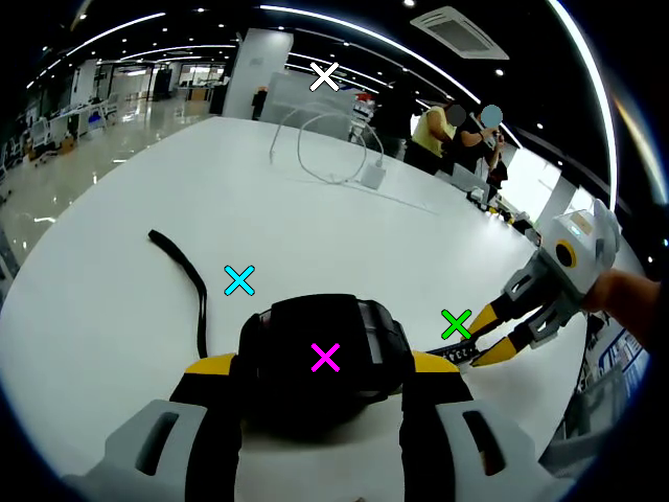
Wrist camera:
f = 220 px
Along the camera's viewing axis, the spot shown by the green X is 9 in out.
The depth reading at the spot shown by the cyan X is 8 in.
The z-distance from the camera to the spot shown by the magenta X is 3 in.
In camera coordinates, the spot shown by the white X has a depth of 187 in.
